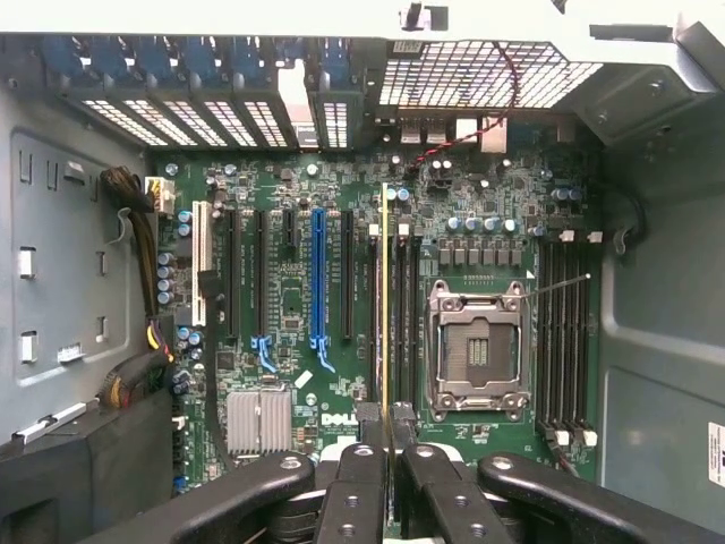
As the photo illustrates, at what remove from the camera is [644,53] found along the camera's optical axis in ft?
0.62

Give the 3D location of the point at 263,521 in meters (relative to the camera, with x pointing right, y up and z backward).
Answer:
(-0.020, -0.051, -0.093)

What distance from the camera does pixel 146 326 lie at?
0.968 feet

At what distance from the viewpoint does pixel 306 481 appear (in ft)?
0.32

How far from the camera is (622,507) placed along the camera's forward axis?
0.278 ft

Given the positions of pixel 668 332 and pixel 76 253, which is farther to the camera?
pixel 668 332

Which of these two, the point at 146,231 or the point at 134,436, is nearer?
the point at 134,436

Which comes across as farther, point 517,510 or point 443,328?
point 443,328

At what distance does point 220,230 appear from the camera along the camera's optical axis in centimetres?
31.8

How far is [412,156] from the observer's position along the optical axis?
31.9 cm

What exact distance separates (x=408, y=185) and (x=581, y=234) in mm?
126

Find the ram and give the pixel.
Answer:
(384, 295)

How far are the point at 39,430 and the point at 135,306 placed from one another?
11.1 cm

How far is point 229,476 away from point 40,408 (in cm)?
16.7

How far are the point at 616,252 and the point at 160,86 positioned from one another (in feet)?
0.98

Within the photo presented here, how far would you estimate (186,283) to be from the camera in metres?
0.32

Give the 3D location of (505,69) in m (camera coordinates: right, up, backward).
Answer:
(0.075, 0.108, -0.230)

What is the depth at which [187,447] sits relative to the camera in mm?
321
